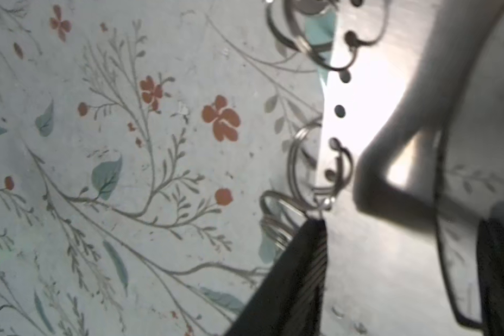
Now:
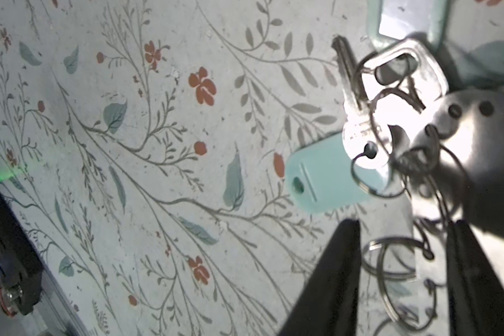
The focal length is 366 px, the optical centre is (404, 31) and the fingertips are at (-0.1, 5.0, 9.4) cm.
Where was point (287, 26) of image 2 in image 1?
[330, 22]
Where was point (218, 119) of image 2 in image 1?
[245, 156]
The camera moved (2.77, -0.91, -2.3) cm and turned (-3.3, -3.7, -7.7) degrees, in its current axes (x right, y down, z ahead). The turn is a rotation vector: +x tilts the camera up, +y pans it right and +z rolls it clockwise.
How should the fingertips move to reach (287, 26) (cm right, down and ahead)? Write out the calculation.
Match in image 1: (330, 22)
Lens distortion: small
Corrected for the turn = (330, 22) rotated by (3.3, 3.7, 7.7) degrees = (357, -7)
Disparity in x = 357 - 287 = 70 px
Pixels from centre = 357 - 404 = -47 px
Depth = (focal length * move right - pixels from centre * move ahead) / disparity = (366 * 2.77 - (-47) * (-2.3)) / 70 = (1013.82 - 108.1) / 70 = 905.72 / 70 = 12.9 cm
Right of the camera = (x - centre x) * depth / focal length = (287 - 404) * 12.9 / 366 = -4.1 cm
Down from the camera = (y - centre y) * depth / focal length = (26 - 31) * 12.9 / 366 = -0.2 cm
From the fingertips = (right, down, depth) - fingertips = (-4.1, -0.2, 12.9) - (-0.1, 5.0, 9.4) = (-4.0, -5.2, 3.5) cm
Between the fingers? no
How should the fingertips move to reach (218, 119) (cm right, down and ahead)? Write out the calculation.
Match in image 1: (245, 156)
Lens distortion: small
Corrected for the turn = (245, 156) rotated by (3.3, 3.7, 7.7) degrees = (261, 110)
Disparity in x = 261 - 218 = 43 px
Pixels from centre = 261 - 404 = -143 px
Depth = (focal length * move right - pixels from centre * move ahead) / disparity = (366 * 2.77 - (-143) * (-2.3)) / 43 = (1013.82 - 328.9) / 43 = 684.92 / 43 = 15.9 cm
Right of the camera ≈ -8.1 cm
Down from the camera ≈ 3.6 cm
From the fingertips = (right, down, depth) - fingertips = (-8.1, 3.6, 15.9) - (-0.1, 5.0, 9.4) = (-8.0, -1.4, 6.5) cm
Between the fingers? no
